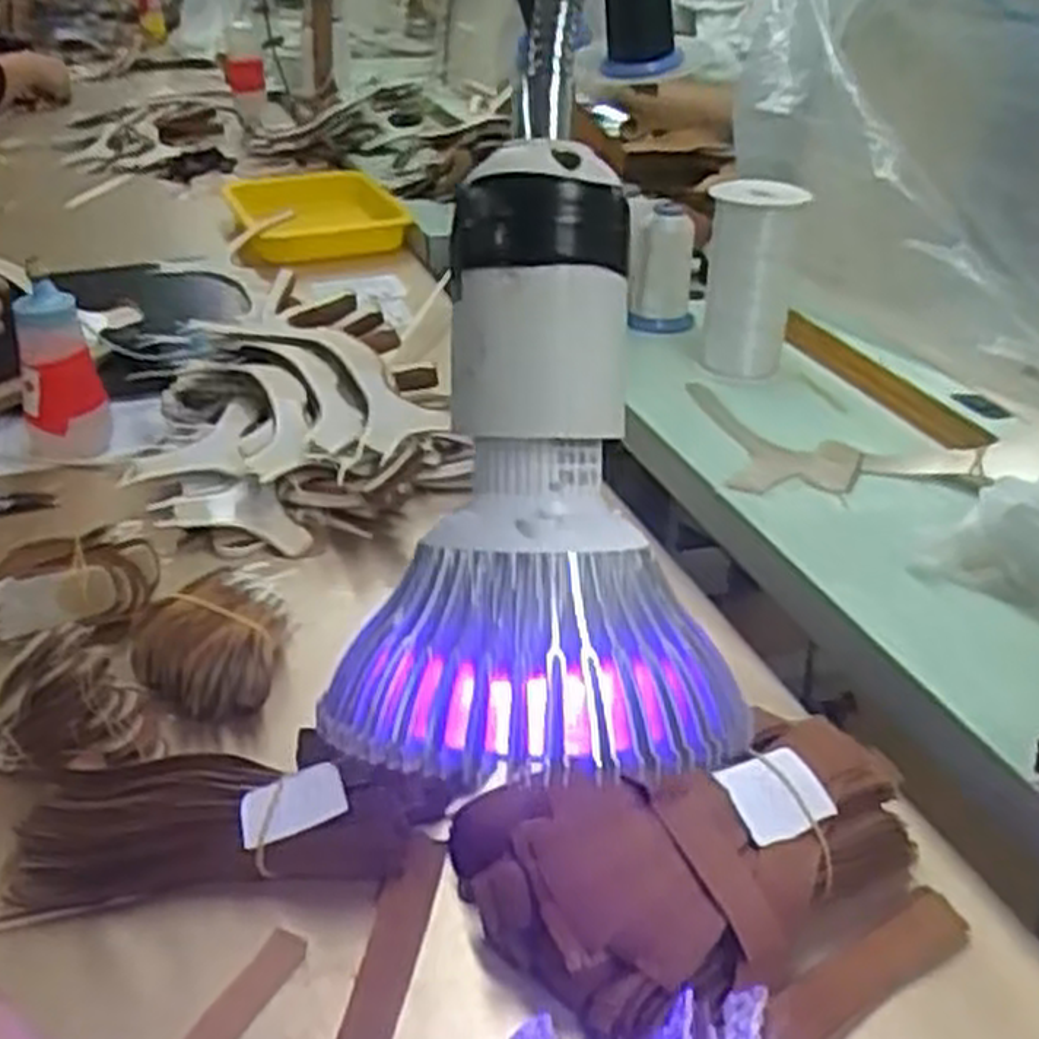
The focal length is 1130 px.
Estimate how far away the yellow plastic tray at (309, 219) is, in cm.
134.2
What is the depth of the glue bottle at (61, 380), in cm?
88.9
